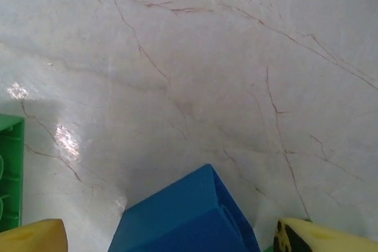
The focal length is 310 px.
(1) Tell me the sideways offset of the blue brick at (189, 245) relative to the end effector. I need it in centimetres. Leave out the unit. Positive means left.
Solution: -0.5
